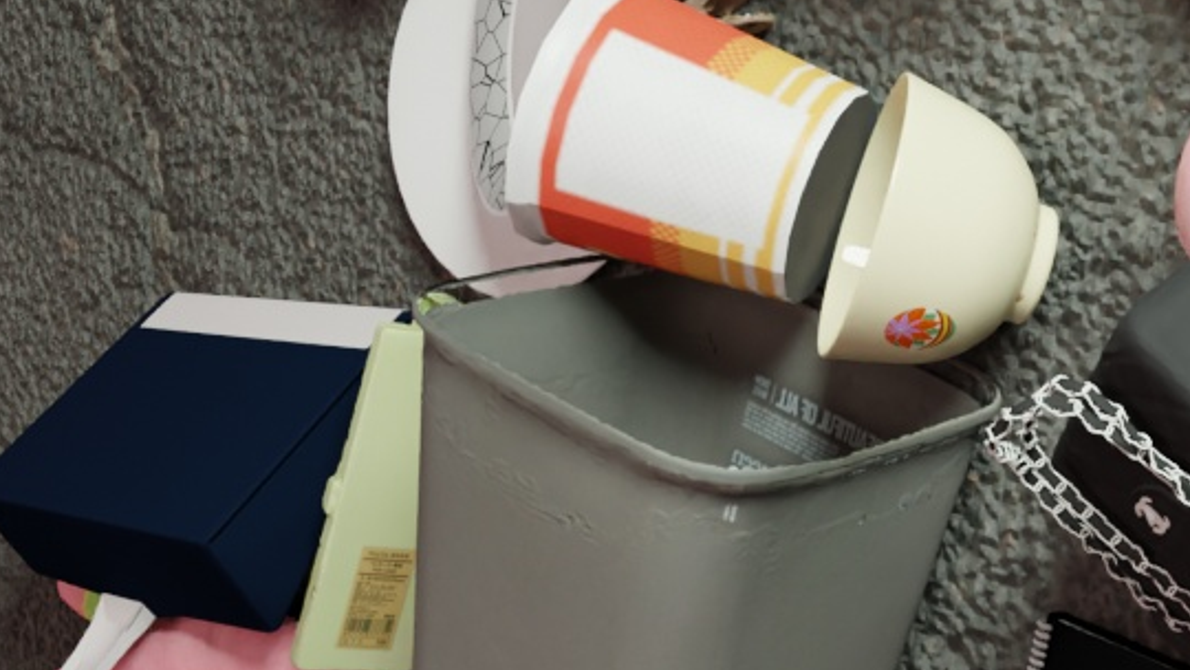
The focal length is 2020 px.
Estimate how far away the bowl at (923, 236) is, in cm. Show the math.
Edges: (931, 83), (832, 359)
Physical span ≈ 11.7 cm
Span in the image = √((931 - 832)² + (359 - 83)²) = 293 px
Distance from the camera = focal length × physical span / span in the image = 2020 × 11.7 / 293 = 80.7 cm
